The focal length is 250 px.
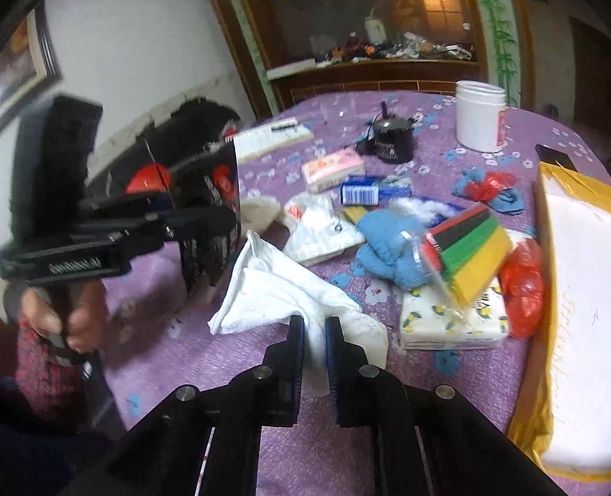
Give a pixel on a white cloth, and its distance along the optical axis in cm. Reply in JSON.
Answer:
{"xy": [272, 292], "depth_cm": 13.2}

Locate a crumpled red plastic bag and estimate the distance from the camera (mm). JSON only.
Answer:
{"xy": [525, 288], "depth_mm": 111}

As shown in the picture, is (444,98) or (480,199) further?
(444,98)

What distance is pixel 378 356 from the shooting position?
0.380ft

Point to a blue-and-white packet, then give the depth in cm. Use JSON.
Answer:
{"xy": [370, 192], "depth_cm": 24.5}

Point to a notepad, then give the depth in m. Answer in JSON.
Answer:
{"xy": [272, 137], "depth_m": 0.528}

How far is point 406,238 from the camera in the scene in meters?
0.151

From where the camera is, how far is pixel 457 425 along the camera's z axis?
1.82 inches

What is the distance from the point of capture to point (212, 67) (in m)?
1.387

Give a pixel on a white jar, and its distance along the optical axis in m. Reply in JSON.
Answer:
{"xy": [480, 115], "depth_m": 0.265}

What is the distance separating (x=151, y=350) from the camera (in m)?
0.205

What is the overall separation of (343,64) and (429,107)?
84.3 cm

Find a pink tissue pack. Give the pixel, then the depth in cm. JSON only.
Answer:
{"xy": [334, 168], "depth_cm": 30.4}

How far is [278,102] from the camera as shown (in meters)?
1.452

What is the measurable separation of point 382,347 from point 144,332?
0.806ft

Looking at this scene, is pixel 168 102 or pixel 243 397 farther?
pixel 168 102

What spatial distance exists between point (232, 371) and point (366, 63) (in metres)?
1.331

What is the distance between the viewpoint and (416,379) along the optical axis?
0.135 m

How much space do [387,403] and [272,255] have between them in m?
0.110

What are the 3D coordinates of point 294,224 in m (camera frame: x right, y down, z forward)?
(-0.011, -0.024, 0.255)

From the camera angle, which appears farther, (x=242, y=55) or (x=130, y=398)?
(x=242, y=55)

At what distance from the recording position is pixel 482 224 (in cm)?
14.6

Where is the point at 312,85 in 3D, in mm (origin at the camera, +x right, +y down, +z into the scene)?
(32, -940, 1228)
